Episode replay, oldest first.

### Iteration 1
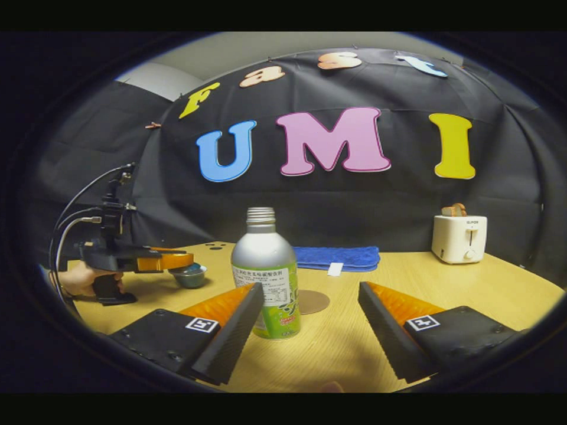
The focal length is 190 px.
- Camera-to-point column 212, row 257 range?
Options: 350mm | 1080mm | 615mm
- 615mm
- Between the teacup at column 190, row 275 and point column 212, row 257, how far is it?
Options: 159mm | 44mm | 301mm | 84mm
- 301mm

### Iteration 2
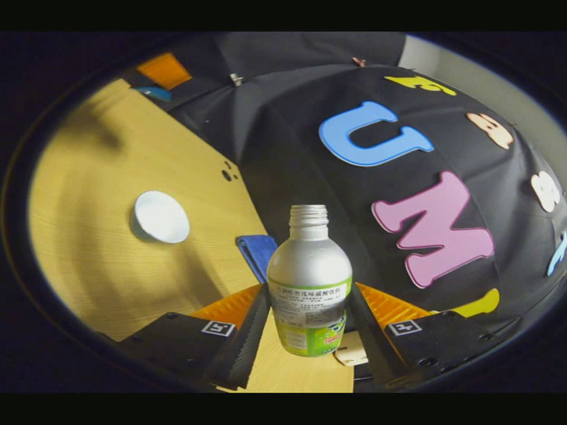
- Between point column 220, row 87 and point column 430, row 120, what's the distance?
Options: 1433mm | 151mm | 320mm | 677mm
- 677mm

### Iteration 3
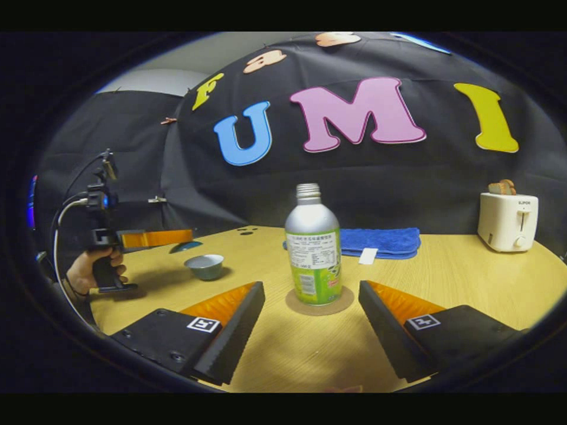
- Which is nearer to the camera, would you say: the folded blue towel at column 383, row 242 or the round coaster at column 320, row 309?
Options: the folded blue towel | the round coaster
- the round coaster

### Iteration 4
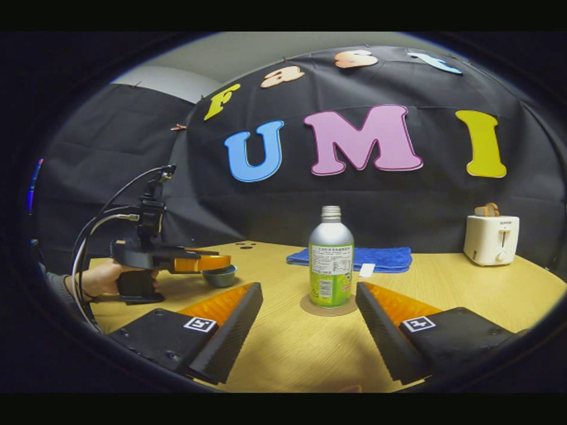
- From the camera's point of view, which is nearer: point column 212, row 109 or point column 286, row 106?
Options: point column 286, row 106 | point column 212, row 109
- point column 286, row 106
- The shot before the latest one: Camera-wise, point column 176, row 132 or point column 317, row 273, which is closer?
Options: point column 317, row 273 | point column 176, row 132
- point column 317, row 273
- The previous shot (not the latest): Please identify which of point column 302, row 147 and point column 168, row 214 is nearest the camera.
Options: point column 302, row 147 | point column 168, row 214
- point column 302, row 147
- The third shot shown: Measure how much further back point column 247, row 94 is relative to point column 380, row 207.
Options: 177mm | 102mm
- 102mm
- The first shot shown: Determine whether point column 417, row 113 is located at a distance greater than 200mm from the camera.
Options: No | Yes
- Yes
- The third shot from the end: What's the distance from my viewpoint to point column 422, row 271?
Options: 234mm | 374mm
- 374mm
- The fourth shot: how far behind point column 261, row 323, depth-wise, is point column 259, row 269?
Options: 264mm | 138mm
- 264mm
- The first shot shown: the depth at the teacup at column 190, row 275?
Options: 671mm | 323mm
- 323mm
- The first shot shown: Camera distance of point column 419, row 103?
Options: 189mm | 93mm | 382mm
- 382mm
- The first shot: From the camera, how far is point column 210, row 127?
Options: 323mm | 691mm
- 691mm
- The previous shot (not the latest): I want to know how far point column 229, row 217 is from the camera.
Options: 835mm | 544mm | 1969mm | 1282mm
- 835mm
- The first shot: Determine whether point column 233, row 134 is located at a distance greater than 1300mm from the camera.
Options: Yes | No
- No
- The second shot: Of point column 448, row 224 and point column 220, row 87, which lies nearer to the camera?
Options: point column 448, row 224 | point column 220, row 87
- point column 448, row 224
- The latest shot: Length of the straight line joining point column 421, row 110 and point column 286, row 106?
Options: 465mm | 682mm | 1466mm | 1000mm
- 465mm
